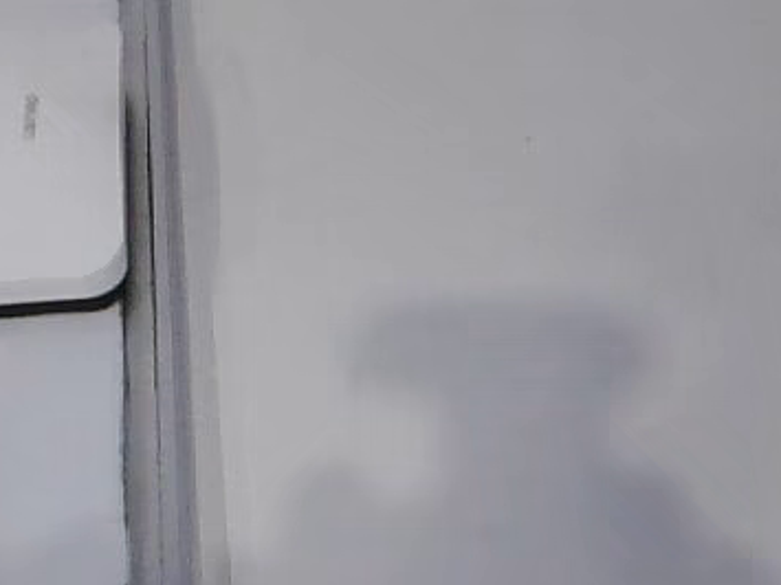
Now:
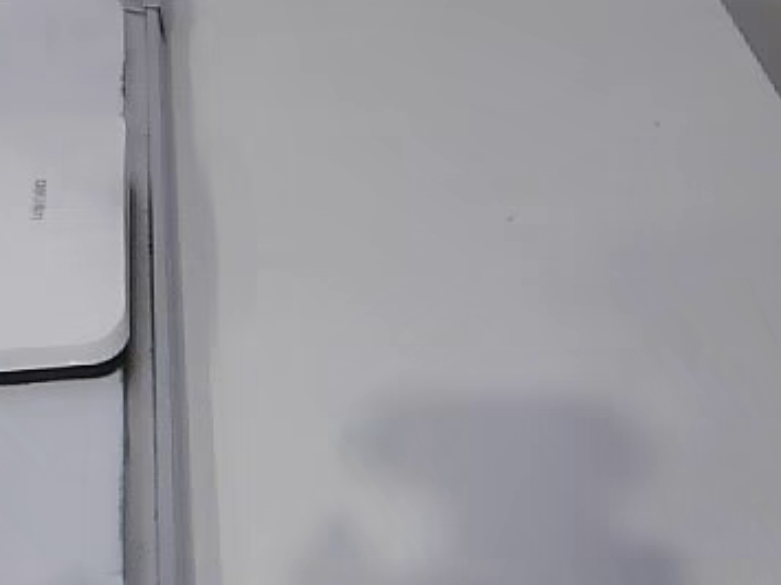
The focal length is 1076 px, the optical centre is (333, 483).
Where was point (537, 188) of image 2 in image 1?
[558, 103]
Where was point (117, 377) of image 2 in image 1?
[116, 310]
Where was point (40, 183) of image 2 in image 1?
[32, 99]
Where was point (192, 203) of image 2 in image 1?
[192, 119]
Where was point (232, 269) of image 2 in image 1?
[235, 192]
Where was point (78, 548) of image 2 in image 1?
[78, 493]
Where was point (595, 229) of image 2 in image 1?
[618, 149]
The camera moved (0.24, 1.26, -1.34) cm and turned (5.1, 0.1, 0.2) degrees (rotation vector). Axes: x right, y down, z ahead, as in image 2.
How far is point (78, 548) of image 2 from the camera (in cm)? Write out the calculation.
In image 1: (78, 493)
Lens distortion: small
With the camera's turn undone = (78, 493) rotated by (-5.1, -0.1, -0.2) degrees = (75, 590)
Disparity in y = 590 − 548 = 42 px
Pixels from centre = 590 − 483 = 107 px
Depth = (focal length × move down − pixels from centre × move ahead) ÷ disparity = (1076 × 1.26 − 107 × (-1.34)) ÷ 42 = (1355.76 − (-143.38)) ÷ 42 = 1499.14 ÷ 42 = 35.7 cm
